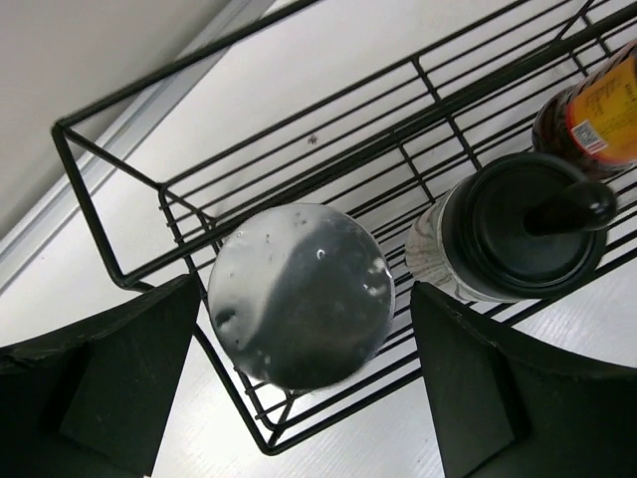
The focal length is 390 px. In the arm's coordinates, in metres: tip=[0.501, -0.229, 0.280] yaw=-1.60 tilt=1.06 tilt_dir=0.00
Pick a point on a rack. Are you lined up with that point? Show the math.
Rack: pixel (392, 139)
Going straight down, the gripper lands at: (302, 286)
Gap right in the image: about 0.037 m
Gap up in the image: about 0.064 m
Image right, in the arm's axes = (cos(yaw), sin(yaw)) = (cos(-1.60), sin(-1.60)) = (-0.029, -1.000)
Image up, in the arm's axes = (-sin(yaw), cos(yaw)) = (1.000, -0.029)
Move = gap right * image right + gap up * image up = 0.037 * (-0.029, -1.000) + 0.064 * (1.000, -0.029) = (0.063, -0.039) m
Goal = tip + move = (0.501, -0.229) + (0.063, -0.039) = (0.564, -0.268) m
Distance to move = sqrt(0.063^2 + (-0.039)^2) = 0.074 m
Lined up (within 0.02 m)? 0.074 >= 0.02, so no
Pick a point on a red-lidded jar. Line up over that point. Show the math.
Red-lidded jar: pixel (587, 124)
Going straight down, the gripper lands at: (302, 286)
Gap right in the image: about 0.152 m
Gap up in the image: about 0.093 m
Image right, in the arm's axes = (cos(yaw), sin(yaw)) = (cos(-1.60), sin(-1.60)) = (-0.029, -1.000)
Image up, in the arm's axes = (-sin(yaw), cos(yaw)) = (1.000, -0.029)
Move = gap right * image right + gap up * image up = 0.152 * (-0.029, -1.000) + 0.093 * (1.000, -0.029) = (0.089, -0.155) m
Goal = tip + move = (0.501, -0.229) + (0.089, -0.155) = (0.590, -0.384) m
Distance to move = sqrt(0.089^2 + (-0.155)^2) = 0.179 m
Lined up to begin with (within 0.02 m)? 0.179 >= 0.02, so no
